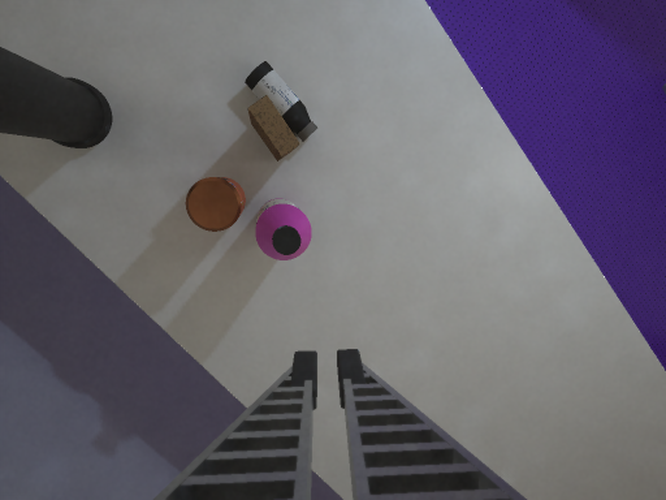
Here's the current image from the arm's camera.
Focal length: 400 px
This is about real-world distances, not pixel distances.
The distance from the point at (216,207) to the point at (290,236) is 12.2 centimetres.
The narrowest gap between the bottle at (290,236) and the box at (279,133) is 5.5 centimetres.
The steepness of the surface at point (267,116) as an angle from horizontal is 0°.
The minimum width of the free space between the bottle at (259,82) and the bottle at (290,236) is 8.8 centimetres.
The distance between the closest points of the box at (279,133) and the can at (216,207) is 6.6 centimetres.
